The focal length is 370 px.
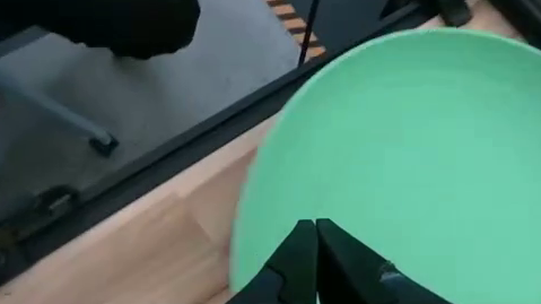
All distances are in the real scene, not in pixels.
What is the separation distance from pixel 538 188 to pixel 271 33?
1.073 meters

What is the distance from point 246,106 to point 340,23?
3.660ft

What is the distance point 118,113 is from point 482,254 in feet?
3.211

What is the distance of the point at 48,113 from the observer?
83.8 cm

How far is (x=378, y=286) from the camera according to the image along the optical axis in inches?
2.53

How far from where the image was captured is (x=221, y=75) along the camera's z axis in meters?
1.112

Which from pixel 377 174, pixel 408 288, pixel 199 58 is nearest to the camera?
pixel 408 288

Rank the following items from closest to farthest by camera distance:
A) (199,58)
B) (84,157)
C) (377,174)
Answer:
(377,174), (84,157), (199,58)

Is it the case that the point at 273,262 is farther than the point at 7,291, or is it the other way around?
the point at 7,291

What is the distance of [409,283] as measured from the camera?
66 millimetres

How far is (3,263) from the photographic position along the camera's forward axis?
0.164 meters

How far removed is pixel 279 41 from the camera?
1200 millimetres

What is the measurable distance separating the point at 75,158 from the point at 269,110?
0.869m

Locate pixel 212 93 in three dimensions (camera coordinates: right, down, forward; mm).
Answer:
(-167, -170, 1083)

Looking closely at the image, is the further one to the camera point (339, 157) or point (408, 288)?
point (339, 157)

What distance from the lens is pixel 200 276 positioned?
187 millimetres

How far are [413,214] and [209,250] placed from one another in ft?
0.396

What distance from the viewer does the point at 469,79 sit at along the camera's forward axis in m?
0.225

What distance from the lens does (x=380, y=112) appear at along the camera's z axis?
0.710ft

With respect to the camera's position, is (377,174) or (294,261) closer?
(294,261)

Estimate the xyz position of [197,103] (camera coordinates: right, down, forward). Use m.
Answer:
(-0.209, -0.138, 1.063)

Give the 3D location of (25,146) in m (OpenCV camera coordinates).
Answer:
(-0.619, -0.014, 0.933)

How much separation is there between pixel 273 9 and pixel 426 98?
1.114 m
